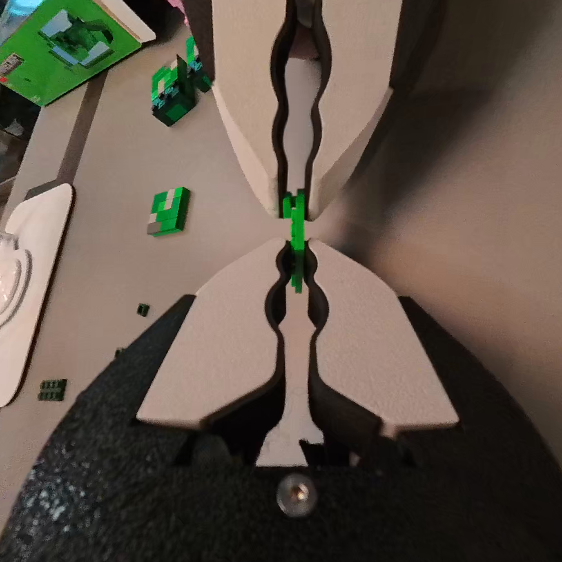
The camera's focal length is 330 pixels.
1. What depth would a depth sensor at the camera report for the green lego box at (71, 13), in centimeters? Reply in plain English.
The green lego box at (71, 13) has a depth from the camera of 32.0cm.
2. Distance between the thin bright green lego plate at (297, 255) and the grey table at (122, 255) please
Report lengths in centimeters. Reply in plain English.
From the thin bright green lego plate at (297, 255) to the grey table at (122, 255) it is 19.8cm.
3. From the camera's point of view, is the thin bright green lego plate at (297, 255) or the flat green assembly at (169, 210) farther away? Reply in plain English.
Between the flat green assembly at (169, 210) and the thin bright green lego plate at (297, 255), the object deeper in the scene is the flat green assembly.
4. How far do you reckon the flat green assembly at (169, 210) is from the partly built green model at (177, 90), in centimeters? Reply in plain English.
Taking depth into account, the flat green assembly at (169, 210) and the partly built green model at (177, 90) are 9.8cm apart.
